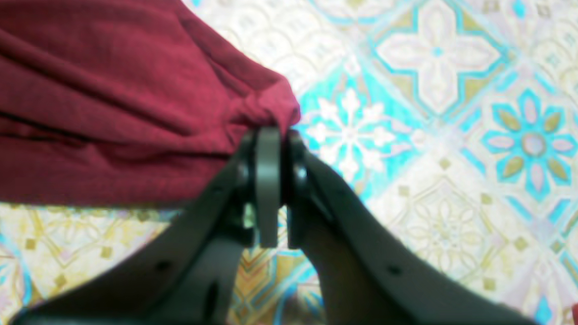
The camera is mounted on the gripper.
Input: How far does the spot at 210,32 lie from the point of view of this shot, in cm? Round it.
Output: approximately 18 cm
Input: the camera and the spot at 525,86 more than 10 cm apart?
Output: yep
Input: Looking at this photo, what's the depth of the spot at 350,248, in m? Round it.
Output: approximately 0.06 m
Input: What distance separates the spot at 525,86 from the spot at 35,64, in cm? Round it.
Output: approximately 33 cm
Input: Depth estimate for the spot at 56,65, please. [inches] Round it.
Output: approximately 7 in
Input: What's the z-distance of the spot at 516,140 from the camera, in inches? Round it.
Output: approximately 8 in
